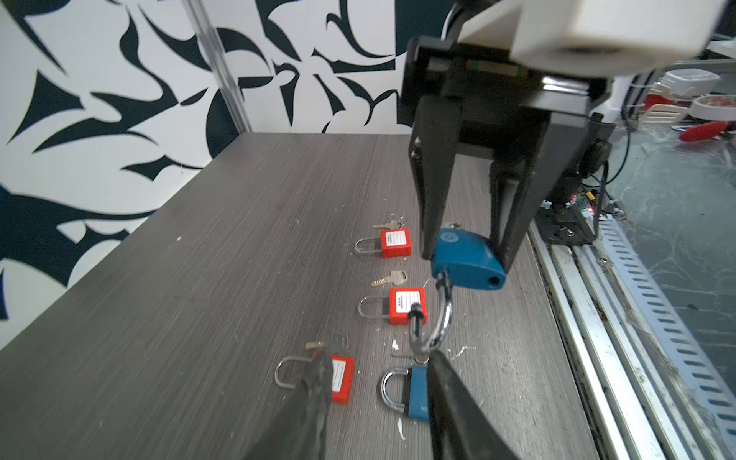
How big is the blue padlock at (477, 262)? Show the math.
Real span ≈ 3.4 cm
Edge pixels: (435, 251), (503, 269)
Span in pixels = √((503 − 435)² + (269 − 251)²) = 70 px
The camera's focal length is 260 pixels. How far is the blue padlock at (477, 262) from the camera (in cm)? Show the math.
Distance = focal length × real span / span in pixels = 260 × 3.4 / 70 = 12.6 cm
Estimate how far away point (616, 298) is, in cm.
32.6
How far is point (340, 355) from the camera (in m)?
0.30
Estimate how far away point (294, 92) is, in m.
0.73
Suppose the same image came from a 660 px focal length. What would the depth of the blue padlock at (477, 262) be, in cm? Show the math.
Distance = focal length × real span / span in pixels = 660 × 3.4 / 70 = 32.1 cm
